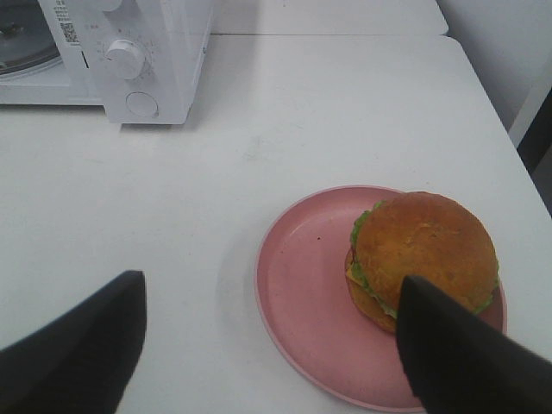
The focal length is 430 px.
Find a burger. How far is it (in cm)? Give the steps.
Location: (424, 255)
Edge pixels: (345, 275), (492, 241)
Apparent span = sqrt((492 - 345)^2 + (275 - 241)^2) = 151 px
Real span ≈ 11.2 cm
Depth = focal length * real span / apparent span = 430 * 11.2 / 151 = 31.9 cm
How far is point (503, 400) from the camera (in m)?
0.078
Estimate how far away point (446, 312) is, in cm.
10.1
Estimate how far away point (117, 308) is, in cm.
9.3
